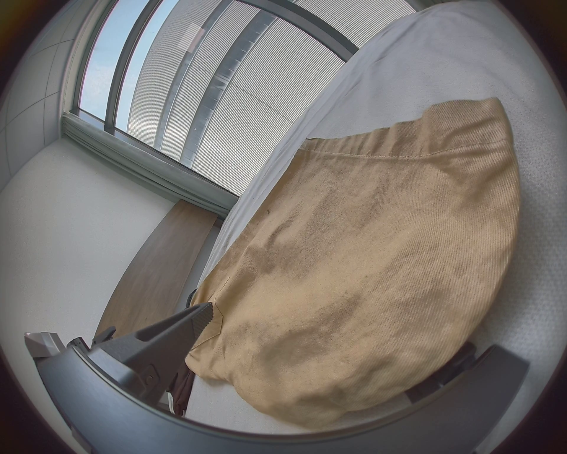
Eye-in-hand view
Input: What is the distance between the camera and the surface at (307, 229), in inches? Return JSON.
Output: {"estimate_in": 5.4}
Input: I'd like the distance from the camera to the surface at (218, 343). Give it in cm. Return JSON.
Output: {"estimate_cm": 16.7}
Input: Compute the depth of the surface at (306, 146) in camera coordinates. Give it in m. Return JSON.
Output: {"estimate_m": 0.210}
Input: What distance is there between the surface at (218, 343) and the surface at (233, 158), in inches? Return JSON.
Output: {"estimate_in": 47.9}
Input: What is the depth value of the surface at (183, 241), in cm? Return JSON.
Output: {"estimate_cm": 103.4}
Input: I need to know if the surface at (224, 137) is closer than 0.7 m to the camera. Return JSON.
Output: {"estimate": false}
